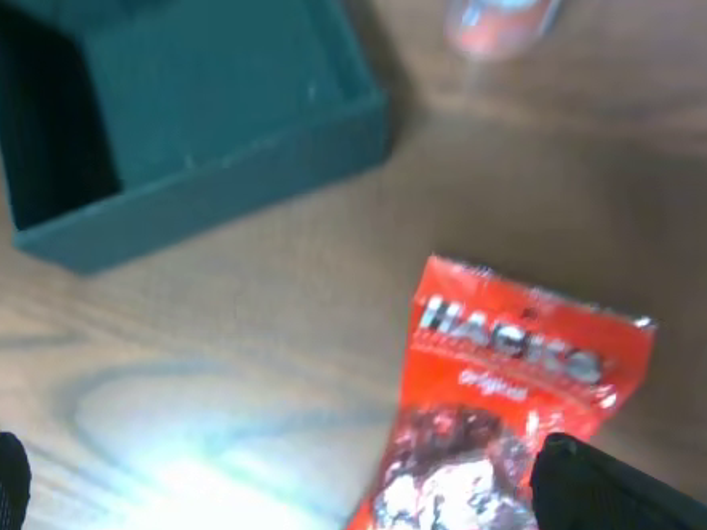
Left/right direction to push the red snack bag at 527,361 to the box at 184,109: left.
Gripper direction (vertical, image) to get away from the box at 184,109: down.
The way the red snack bag at 527,361 must go, vertically in the frame, to land at the box at 184,109 is up.
